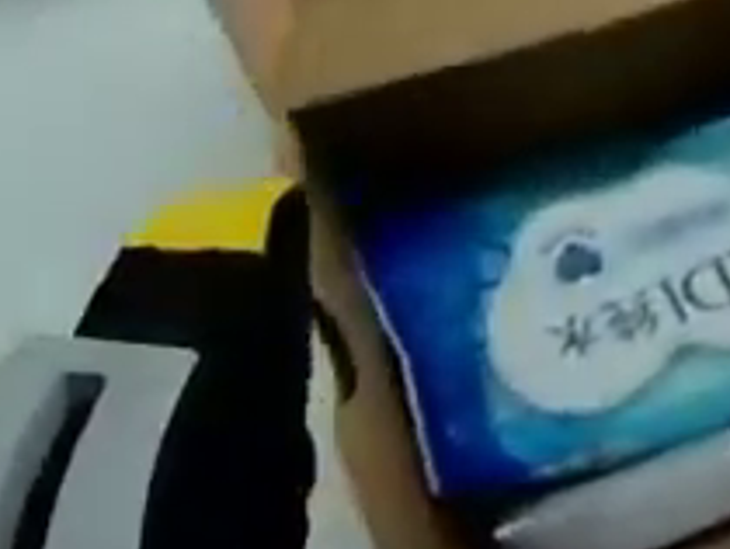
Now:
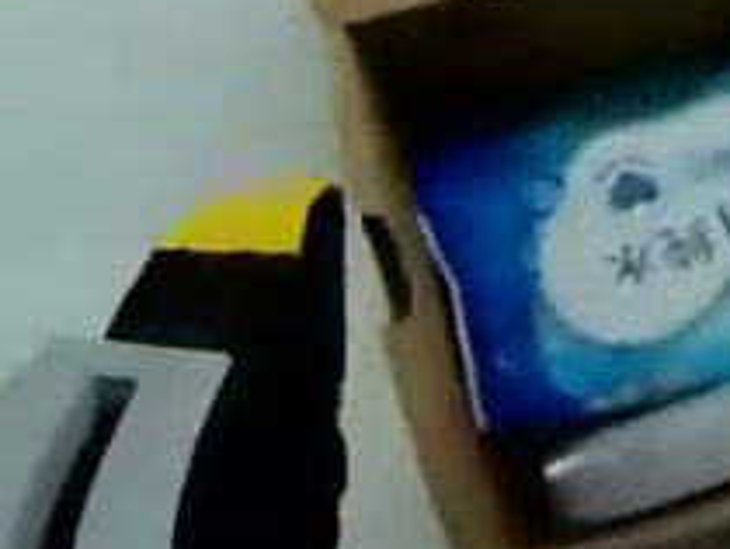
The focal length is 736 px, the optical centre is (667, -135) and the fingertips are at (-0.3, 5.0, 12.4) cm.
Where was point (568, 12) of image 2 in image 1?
[512, 84]
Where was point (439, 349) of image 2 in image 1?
[390, 418]
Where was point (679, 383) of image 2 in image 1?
[626, 451]
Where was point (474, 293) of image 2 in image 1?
[424, 363]
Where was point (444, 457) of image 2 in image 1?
[396, 524]
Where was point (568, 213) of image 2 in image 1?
[514, 284]
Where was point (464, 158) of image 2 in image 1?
[412, 226]
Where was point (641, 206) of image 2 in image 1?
[586, 278]
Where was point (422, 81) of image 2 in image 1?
[368, 154]
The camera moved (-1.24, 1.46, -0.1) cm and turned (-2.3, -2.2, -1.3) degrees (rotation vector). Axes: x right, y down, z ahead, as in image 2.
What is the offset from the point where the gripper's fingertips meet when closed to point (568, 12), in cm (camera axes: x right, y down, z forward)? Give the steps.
Match in image 1: (512, 84)
Lens distortion: too large to triangulate
Depth ≈ 22.0 cm
Right of the camera = (x - centre x) * depth / focal length = (568 - 667) * 22.0 / 736 = -3.0 cm
Down from the camera = (y - centre y) * depth / focal length = (12 - (-135)) * 22.0 / 736 = 4.4 cm
From the fingertips = (right, down, depth) - fingertips = (-3.0, 4.4, 22.0) - (-0.3, 5.0, 12.4) = (-2.7, -0.6, 9.6) cm
Is that point where the fingertips would close? no
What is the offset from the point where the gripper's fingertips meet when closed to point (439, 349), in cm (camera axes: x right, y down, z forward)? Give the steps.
Match in image 1: (390, 418)
Lens distortion: too large to triangulate
Depth ≈ 14.6 cm
Right of the camera ≈ -5.6 cm
Down from the camera ≈ 11.9 cm
From the fingertips = (right, down, depth) - fingertips = (-5.6, 11.9, 14.6) - (-0.3, 5.0, 12.4) = (-5.3, 6.9, 2.2) cm
Is that point where the fingertips would close? no
